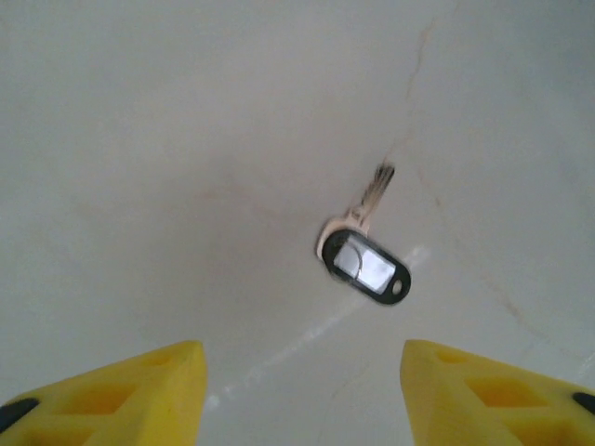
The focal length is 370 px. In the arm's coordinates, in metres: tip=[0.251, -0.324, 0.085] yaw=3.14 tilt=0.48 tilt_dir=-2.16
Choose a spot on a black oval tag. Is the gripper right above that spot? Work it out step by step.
Black oval tag: at (367, 263)
Going straight down, the gripper lands at: (261, 295)
Gap right in the picture ≈ 0.050 m
Gap up in the picture ≈ 0.011 m
Picture right, in the arm's axes = (cos(yaw), sin(yaw)) = (cos(3.14), sin(3.14)) = (-1.000, 0.002)
Picture up, in the arm's axes = (-sin(yaw), cos(yaw)) = (-0.002, -1.000)
Move = gap right × picture right + gap up × picture up = 0.050 × (-1.000, 0.002) + 0.011 × (-0.002, -1.000) = (-0.050, -0.011) m
New position = tip + move = (0.251, -0.324) + (-0.050, -0.011) = (0.201, -0.335) m
Distance to move = √((-0.050)² + (-0.011)²) = 0.051 m
Lined up (within 0.02 m)? 0.051 ≥ 0.02, so no
